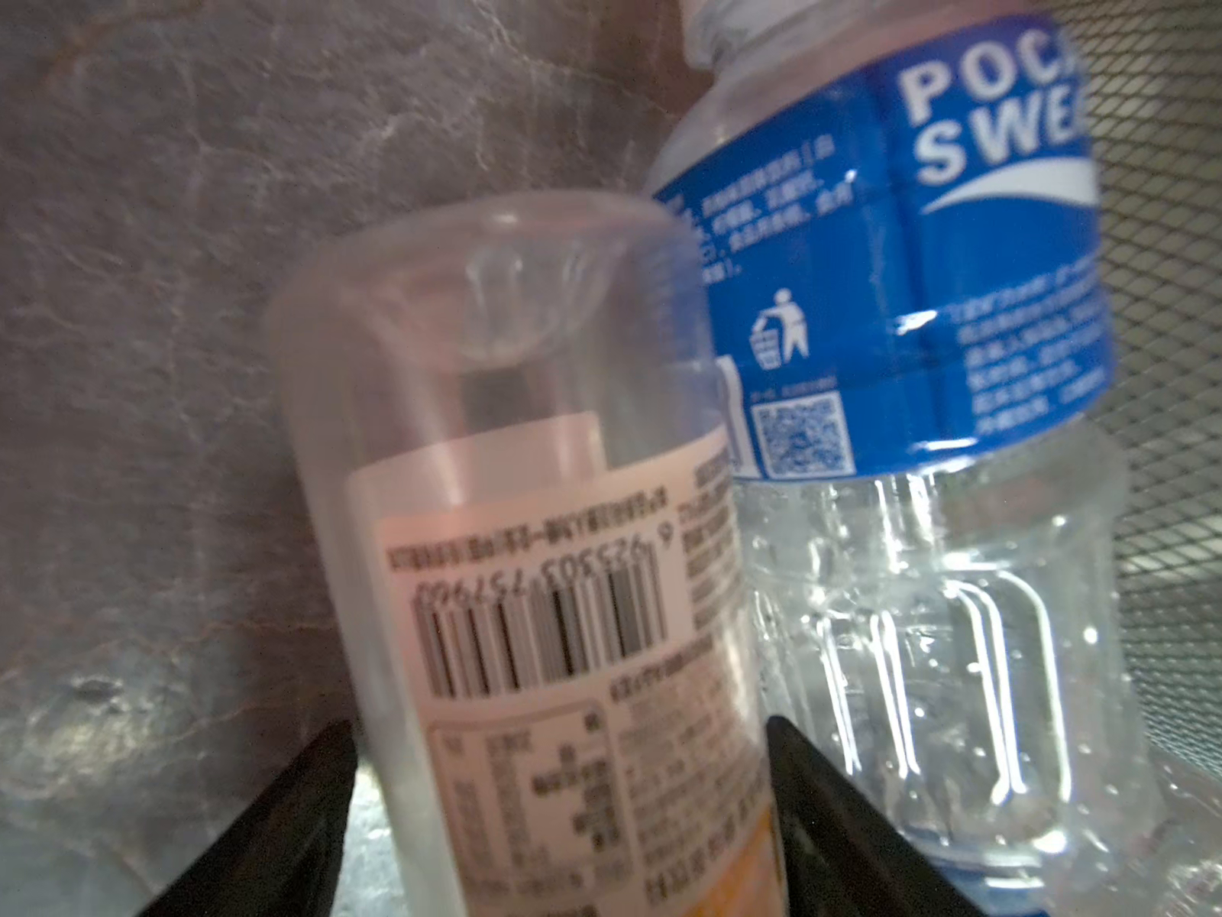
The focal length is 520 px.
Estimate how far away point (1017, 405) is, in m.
0.064
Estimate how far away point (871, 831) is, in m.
0.067
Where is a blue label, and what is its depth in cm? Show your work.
Pixel: (895, 218)
Endpoints: (853, 73), (962, 455)
Span in the image = sqrt((962 - 853)**2 + (455 - 73)**2) = 397 px
Physical span ~ 4.5 cm
Depth = focal length * physical span / span in the image = 520 * 4.5 / 397 = 5.9 cm
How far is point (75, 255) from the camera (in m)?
0.080
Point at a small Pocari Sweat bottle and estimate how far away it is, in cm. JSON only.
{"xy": [875, 173], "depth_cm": 5.9}
